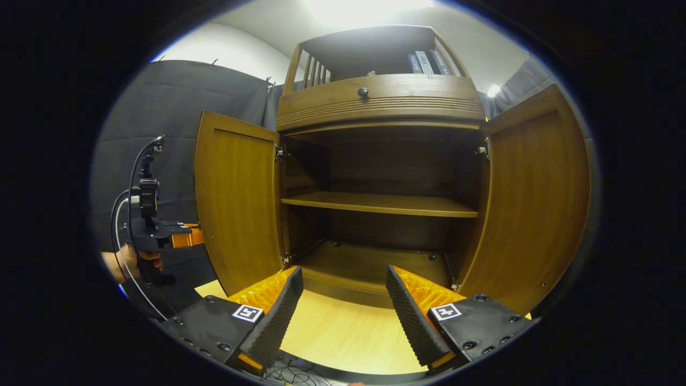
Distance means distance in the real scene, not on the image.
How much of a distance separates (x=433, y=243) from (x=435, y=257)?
0.289 feet

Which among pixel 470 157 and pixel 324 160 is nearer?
pixel 470 157

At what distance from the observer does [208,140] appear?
0.28 metres

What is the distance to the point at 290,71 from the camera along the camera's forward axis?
487mm

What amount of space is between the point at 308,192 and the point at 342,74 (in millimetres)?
791

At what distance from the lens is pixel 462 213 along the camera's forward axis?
1.010ft

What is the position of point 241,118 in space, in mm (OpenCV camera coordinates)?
(-770, -676, 1002)

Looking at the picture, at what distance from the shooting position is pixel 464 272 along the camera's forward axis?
1.002 feet

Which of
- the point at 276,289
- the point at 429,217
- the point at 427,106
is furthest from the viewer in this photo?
the point at 429,217

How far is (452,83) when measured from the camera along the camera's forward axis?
0.26 meters

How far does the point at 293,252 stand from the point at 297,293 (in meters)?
0.53

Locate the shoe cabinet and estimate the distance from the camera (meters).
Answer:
(380, 102), 0.350 meters

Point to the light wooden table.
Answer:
(343, 343)

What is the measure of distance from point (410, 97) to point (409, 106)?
30mm

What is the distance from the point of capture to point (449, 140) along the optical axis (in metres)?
0.48

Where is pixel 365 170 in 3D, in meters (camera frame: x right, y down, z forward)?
(0.096, -0.135, 0.743)

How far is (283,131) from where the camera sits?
47.6 centimetres

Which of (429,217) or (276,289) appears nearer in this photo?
(276,289)

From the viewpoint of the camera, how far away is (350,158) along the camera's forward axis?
0.76 m
